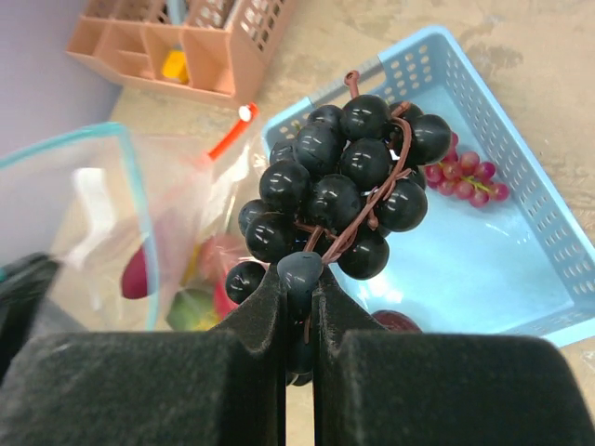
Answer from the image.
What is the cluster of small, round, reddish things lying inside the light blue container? It is a bunch of red grapes.
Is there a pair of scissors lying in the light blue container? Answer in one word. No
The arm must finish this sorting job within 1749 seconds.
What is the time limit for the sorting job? The time limit is 1749 seconds.
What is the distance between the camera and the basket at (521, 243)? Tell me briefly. About 13.7 inches from the camera.
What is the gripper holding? A bunch of black grapes
